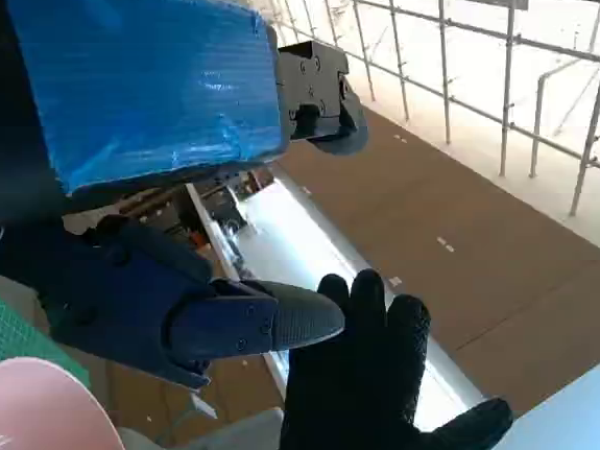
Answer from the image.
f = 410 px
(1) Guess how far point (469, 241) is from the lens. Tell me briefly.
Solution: It's about 7.0 feet away.
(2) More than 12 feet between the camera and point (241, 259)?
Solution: No
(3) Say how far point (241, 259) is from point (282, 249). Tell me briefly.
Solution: Straight line: 1.0 feet.
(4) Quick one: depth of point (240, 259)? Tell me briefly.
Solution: The camera is 9.5 feet from point (240, 259).
